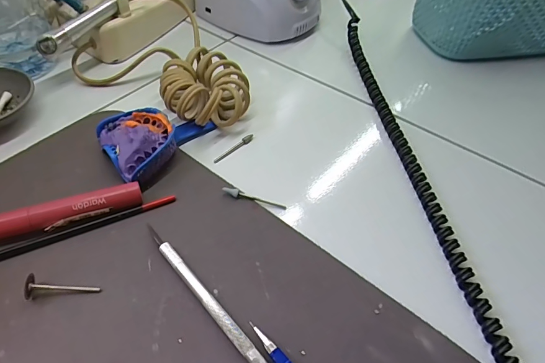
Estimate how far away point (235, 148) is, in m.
0.32
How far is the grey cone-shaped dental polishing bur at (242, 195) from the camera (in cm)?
27.9
